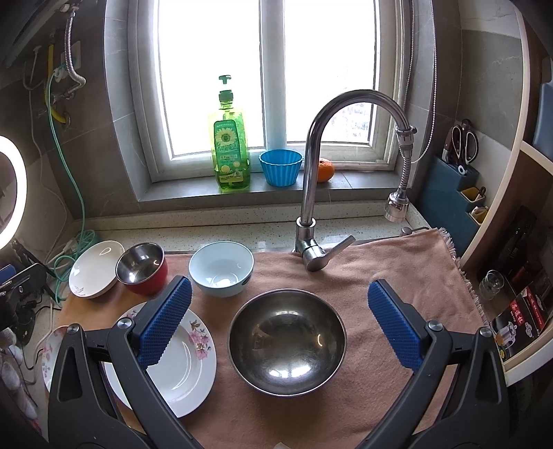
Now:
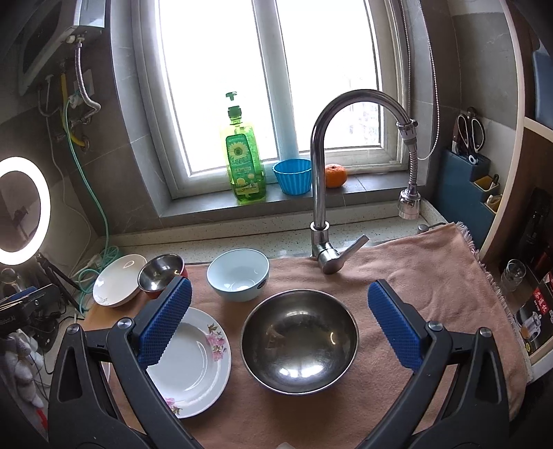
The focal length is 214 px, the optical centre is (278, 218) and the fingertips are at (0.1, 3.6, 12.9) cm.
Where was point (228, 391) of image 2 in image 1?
[213, 390]
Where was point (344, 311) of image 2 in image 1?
[331, 312]
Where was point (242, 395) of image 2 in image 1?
[227, 394]
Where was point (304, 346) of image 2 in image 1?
[291, 346]
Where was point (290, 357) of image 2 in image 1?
[278, 358]
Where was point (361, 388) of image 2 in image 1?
[345, 386]
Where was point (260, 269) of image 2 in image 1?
[243, 264]
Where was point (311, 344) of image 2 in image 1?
[298, 344]
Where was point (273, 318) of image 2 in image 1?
[260, 318]
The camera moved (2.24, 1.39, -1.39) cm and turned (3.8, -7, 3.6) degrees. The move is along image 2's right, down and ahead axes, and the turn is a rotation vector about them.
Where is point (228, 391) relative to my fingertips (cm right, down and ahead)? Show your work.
In image 1: (213, 390)
Lens distortion: too large to triangulate
Estimated depth ≈ 22.4 cm
Right of the camera ≈ -7.1 cm
Down from the camera ≈ 24.6 cm
Offset = (right, down, depth) - fingertips = (-7.1, 24.6, 22.4) - (0.1, 3.6, 12.9) = (-7.2, 21.0, 9.5) cm
Between the fingers? no
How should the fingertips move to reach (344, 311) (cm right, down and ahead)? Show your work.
In image 1: (331, 312)
Lens distortion: significant, but it mostly cancels in the depth
With the camera's turn undone = (331, 312) rotated by (-3.8, 7, -3.6) degrees = (369, 329)
Parallax in x = 369 - 344 = 25 px
Pixels from centre = 369 - 278 = 91 px
Depth = (focal length · move right - pixels from centre · move ahead) / parallax = (214 · 2.24 - 91 · (-1.39)) / 25 = (479.36 - (-126.49)) / 25 = 605.85 / 25 = 24.2 cm
Right of the camera ≈ 8.4 cm
Down from the camera ≈ 11.7 cm
Offset = (right, down, depth) - fingertips = (8.4, 11.7, 24.2) - (0.1, 3.6, 12.9) = (8.3, 8.1, 11.3) cm
Between the fingers? no
